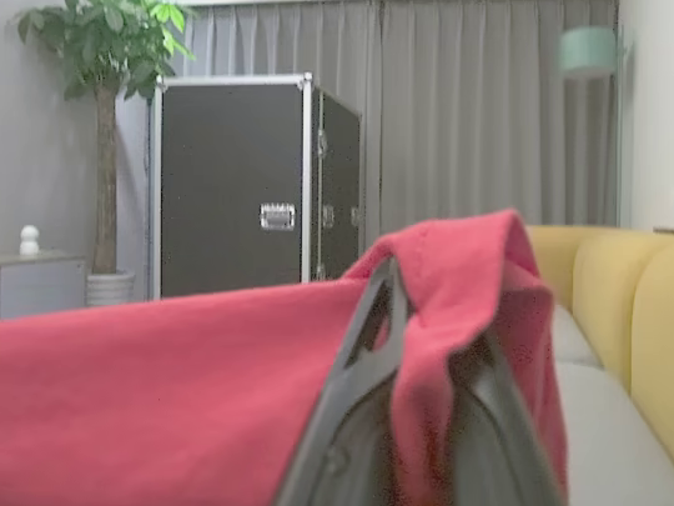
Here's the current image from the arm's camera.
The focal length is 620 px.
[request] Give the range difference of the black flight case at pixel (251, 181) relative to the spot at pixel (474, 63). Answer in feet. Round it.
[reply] -3
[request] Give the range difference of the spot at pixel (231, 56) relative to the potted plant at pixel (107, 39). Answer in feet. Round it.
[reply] 3
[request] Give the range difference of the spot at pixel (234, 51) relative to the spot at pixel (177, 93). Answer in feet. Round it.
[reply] 4
